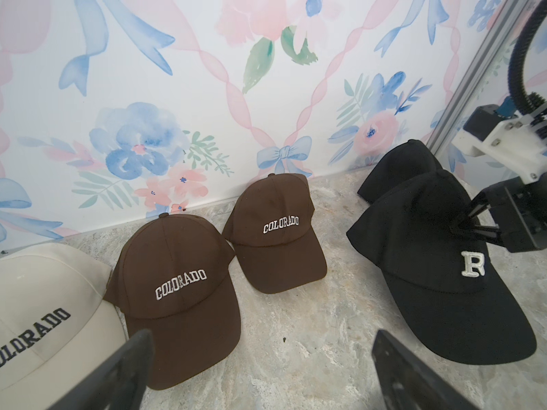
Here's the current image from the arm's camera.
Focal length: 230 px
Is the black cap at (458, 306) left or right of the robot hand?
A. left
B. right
B

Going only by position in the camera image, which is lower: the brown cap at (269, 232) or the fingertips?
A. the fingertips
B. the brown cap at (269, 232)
A

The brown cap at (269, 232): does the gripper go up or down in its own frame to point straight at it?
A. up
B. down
B

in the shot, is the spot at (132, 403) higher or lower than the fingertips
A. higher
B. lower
B

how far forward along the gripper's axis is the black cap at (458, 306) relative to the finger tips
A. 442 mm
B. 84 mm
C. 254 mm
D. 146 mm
D

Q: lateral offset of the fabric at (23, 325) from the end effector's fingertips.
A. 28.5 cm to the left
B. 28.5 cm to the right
A

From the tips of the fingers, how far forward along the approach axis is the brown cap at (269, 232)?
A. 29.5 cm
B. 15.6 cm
A

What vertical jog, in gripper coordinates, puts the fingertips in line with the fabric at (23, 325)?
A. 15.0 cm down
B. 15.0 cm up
A

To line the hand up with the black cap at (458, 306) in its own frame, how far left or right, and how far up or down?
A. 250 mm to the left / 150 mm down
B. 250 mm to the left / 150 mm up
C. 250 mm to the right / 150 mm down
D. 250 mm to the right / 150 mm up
C

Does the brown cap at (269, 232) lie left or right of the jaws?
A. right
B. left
A

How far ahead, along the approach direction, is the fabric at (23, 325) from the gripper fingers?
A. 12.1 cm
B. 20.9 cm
A

